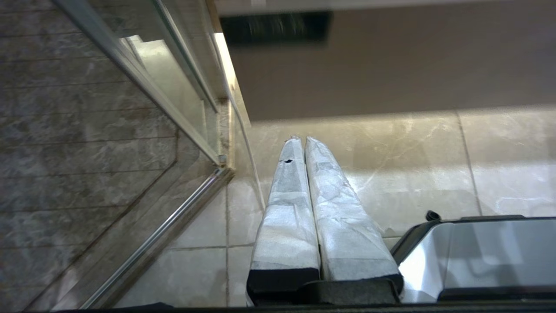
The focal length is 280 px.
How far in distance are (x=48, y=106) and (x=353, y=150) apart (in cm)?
39.2

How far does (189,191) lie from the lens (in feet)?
1.11

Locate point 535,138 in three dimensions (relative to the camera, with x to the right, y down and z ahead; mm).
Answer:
(335, -32, 364)

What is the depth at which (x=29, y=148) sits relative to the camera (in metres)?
0.34

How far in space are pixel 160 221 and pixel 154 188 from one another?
40 mm

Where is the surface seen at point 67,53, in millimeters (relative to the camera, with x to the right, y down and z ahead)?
(-282, -145, 371)

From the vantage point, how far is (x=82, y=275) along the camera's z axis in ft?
1.01

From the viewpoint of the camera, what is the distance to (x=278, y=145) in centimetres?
36.2

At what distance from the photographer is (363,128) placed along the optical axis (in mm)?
367

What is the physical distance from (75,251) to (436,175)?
0.44 meters

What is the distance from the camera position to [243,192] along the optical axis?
0.34 m

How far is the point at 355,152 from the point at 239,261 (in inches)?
7.67

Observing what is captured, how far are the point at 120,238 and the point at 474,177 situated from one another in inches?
17.05

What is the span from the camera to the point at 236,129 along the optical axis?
36.8cm

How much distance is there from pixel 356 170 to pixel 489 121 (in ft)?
0.64

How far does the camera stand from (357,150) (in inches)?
14.13

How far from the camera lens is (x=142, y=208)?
33.1 centimetres

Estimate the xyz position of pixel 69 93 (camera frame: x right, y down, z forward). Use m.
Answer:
(-0.270, -0.088, 0.359)
